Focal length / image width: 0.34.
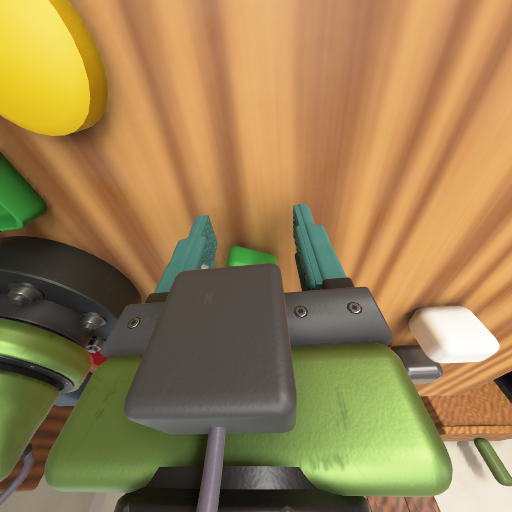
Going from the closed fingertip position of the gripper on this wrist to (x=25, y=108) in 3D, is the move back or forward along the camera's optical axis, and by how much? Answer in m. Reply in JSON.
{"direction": "back", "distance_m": 0.043}

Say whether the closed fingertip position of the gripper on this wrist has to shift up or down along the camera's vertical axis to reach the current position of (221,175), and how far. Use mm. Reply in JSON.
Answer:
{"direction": "up", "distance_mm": 41}

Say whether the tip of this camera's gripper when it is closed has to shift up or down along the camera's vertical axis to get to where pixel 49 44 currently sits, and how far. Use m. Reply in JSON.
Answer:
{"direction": "up", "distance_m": 0.079}

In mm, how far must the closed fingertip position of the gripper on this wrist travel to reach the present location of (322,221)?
73

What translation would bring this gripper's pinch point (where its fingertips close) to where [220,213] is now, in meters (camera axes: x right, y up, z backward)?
(-0.030, 0.015, -0.027)

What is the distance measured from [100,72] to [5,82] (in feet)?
0.150

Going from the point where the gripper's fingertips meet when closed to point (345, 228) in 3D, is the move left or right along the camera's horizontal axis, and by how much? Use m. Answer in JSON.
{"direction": "right", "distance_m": 0.090}

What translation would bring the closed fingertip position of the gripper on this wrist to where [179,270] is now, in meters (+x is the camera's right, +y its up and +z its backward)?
(-0.038, -0.032, 0.051)

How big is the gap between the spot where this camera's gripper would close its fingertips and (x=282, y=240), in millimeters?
56

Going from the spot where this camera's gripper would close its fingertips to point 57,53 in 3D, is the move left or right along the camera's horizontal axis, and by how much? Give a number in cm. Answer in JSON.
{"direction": "left", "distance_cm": 9.6}

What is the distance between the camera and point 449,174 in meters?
0.159

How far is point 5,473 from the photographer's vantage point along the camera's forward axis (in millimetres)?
150

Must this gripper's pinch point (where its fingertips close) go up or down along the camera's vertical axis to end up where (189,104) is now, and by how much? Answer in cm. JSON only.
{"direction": "up", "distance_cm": 7.5}

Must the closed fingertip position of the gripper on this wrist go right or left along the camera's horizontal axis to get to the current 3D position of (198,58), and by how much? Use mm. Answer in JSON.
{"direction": "left", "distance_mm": 31}

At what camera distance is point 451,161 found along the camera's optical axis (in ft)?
0.500

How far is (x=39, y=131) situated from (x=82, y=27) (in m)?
0.064

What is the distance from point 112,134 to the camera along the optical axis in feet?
0.463

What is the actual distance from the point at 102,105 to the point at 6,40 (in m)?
0.039

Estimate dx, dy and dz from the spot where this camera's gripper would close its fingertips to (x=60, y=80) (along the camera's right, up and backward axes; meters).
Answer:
(-0.101, 0.069, 0.051)

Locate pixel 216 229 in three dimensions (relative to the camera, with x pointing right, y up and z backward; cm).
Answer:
(-3.9, 2.6, -19.5)
